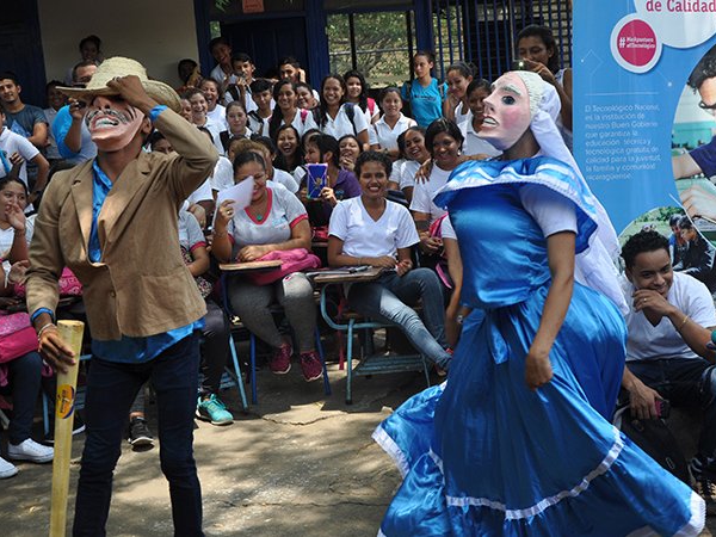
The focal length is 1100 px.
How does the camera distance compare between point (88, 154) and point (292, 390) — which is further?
point (88, 154)

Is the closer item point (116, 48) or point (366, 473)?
point (366, 473)

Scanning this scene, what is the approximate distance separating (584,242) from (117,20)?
9904mm

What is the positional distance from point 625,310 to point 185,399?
175 cm

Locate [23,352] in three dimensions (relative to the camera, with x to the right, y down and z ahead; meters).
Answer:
(-1.86, 0.47, 6.22)

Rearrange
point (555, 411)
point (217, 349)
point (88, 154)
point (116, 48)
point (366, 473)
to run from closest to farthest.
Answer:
point (555, 411) → point (366, 473) → point (217, 349) → point (88, 154) → point (116, 48)

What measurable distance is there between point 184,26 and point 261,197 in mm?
6198

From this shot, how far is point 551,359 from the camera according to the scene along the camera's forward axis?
12.7 ft

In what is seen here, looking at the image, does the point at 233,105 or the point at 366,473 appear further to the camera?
the point at 233,105

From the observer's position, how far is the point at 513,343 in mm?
3924

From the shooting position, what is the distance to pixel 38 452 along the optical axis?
6.08 metres

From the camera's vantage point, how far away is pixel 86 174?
4173 millimetres

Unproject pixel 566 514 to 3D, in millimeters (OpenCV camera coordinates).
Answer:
(741, 878, 3907)

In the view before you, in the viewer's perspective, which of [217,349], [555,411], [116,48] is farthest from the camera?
[116,48]

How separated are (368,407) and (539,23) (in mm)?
8017

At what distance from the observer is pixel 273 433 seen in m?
6.37

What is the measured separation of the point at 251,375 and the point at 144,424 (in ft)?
2.84

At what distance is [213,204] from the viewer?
320 inches

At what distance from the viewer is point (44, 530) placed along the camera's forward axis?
5.12m

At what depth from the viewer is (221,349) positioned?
677cm

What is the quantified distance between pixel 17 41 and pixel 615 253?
10.1 m

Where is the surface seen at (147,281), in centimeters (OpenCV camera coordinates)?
(-77, 5, 410)

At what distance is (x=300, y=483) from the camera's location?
5510mm
